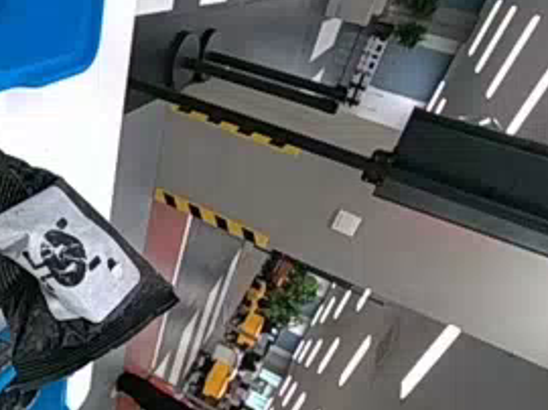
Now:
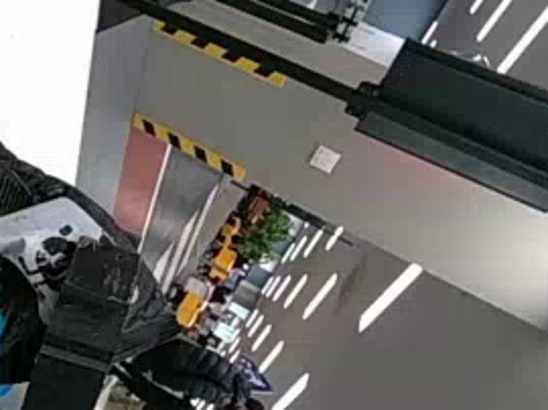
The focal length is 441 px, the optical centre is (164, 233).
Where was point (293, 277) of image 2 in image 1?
[324, 340]
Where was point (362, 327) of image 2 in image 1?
[403, 393]
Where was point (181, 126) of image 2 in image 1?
[201, 199]
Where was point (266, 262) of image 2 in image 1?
[296, 326]
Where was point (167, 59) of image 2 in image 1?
[184, 138]
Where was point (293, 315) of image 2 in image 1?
[328, 381]
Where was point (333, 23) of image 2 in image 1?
[342, 94]
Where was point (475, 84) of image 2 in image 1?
[490, 148]
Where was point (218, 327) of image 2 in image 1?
[249, 397]
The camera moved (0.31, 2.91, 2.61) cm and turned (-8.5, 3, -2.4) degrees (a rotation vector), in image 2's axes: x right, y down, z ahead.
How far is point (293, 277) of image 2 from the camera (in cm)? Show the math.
In image 1: (324, 340)
Lens distortion: small
Corrected for the turn = (324, 340) rotated by (8.5, -3, 2.4) degrees = (292, 277)
Disparity in x = 292 - 293 = -1 px, too small to triangulate
Estimated depth ~ 852.7 cm
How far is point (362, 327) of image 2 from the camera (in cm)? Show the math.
In image 1: (403, 393)
Lens distortion: small
Corrected for the turn = (403, 393) rotated by (8.5, -3, 2.4) degrees = (360, 328)
Disparity in x = 360 - 362 = -2 px, too small to triangulate
Estimated depth ~ 491.1 cm
